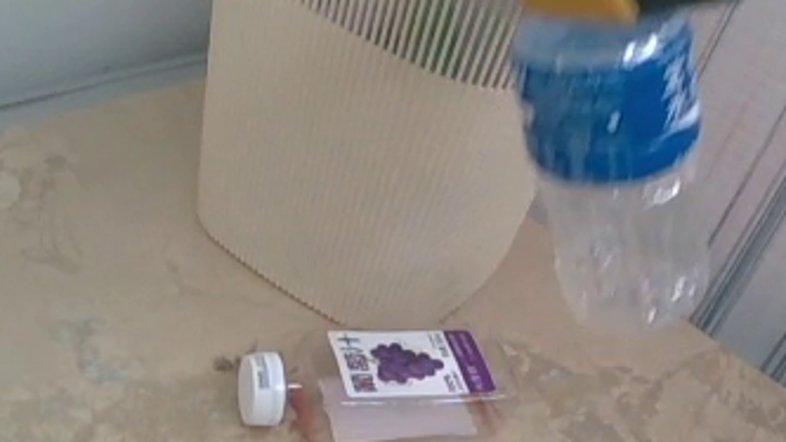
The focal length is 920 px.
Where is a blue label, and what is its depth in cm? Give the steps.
Position in the image: (610, 112)
Endpoints: (526, 123), (697, 99)
Size in the image = √((697 − 526)² + (123 − 99)²) = 173 px
True size ≈ 5.9 cm
Distance = focal length × true size / size in the image = 920 × 5.9 / 173 = 31.4 cm
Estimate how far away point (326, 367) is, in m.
0.521
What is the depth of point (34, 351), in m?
0.508
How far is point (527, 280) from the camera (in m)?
0.716
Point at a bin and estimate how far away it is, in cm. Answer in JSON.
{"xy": [357, 107], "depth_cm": 49.1}
